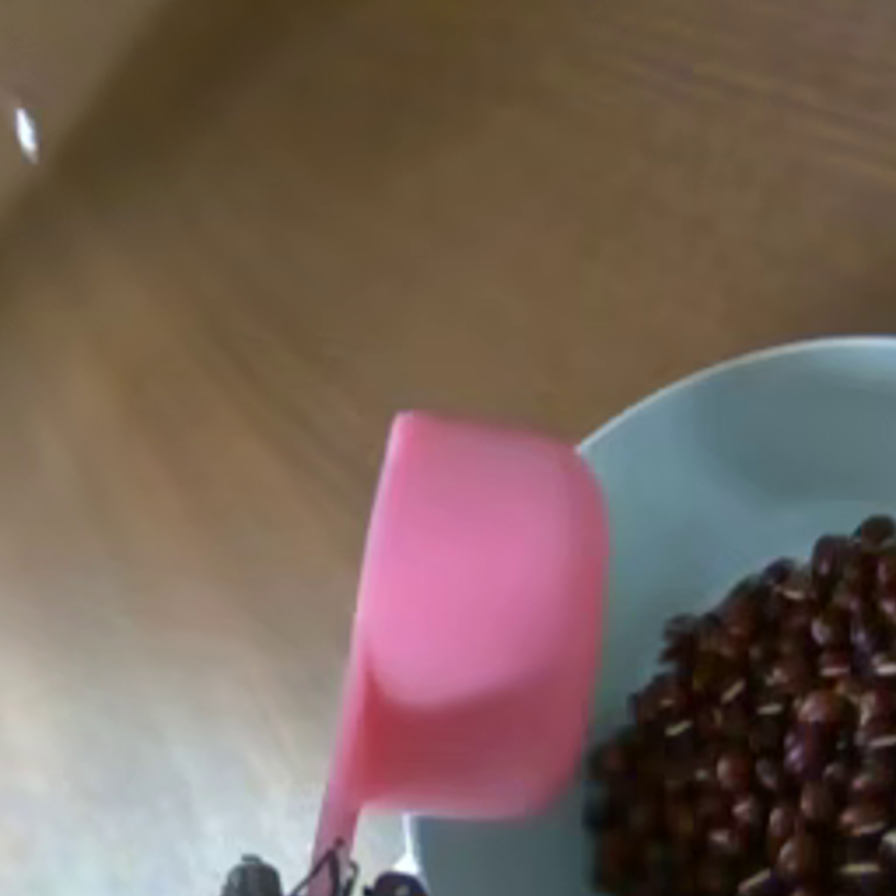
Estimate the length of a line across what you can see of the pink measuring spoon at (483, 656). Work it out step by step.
True size ≈ 2.6 cm
Edge pixels: (354, 634), (592, 675)
Size in the image = √((592 - 354)² + (675 - 634)²) = 242 px
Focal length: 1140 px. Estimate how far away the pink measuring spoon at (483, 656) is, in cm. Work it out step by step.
Depth = focal length · true size / size in the image = 1140 · 2.6 / 242 = 12.2 cm
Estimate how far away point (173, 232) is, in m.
0.618
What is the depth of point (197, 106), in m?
0.684
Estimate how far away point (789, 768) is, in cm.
18.6
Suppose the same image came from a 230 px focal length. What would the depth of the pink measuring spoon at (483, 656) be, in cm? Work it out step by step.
Depth = focal length · true size / size in the image = 230 · 2.6 / 242 = 2.5 cm
